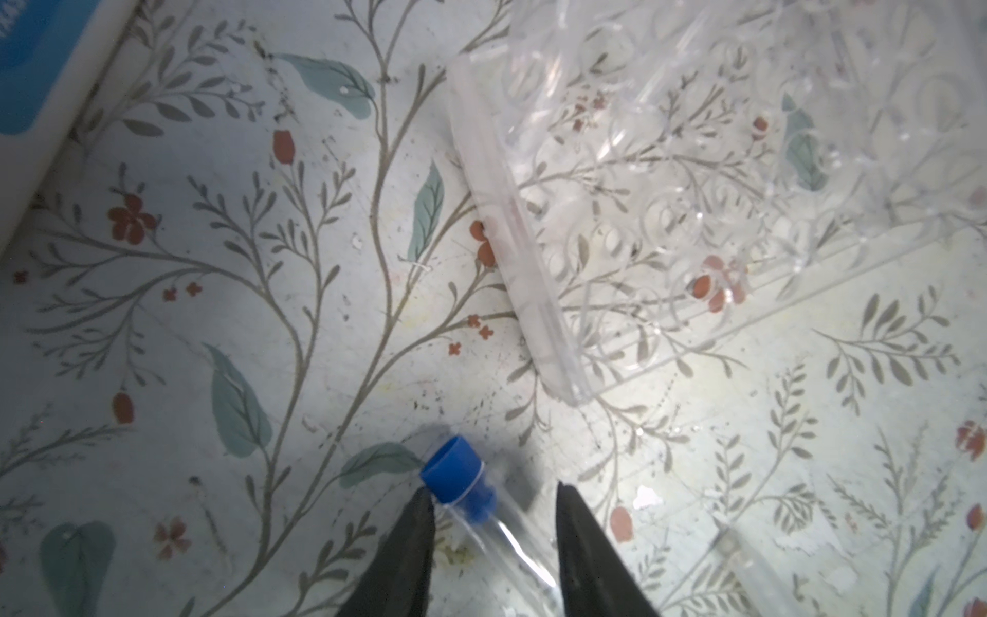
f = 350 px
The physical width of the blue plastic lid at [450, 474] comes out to 1.5 cm.
